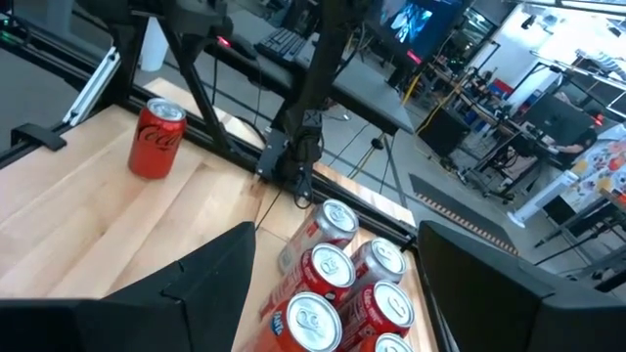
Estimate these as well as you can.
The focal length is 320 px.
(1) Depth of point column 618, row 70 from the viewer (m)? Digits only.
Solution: 4.238
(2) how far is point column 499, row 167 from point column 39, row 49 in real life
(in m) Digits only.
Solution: 4.959
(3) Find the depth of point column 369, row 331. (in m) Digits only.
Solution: 0.324
